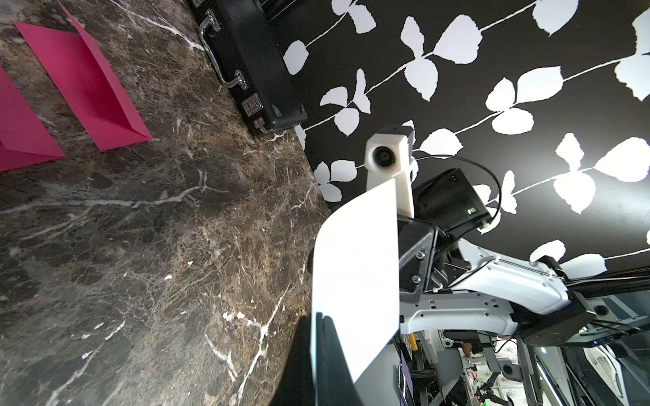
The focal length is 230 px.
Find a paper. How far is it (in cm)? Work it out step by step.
Pixel: (68, 54)
Edge pixels: (62, 94), (108, 64)
Apparent size = √((108 - 62)² + (94 - 64)²) = 55 px
Actual size ≈ 5.9 cm
Depth = focal length · actual size / apparent size = 230 · 5.9 / 55 = 24.7 cm
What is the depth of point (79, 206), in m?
0.20
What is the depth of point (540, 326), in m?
0.34
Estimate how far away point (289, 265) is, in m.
0.45
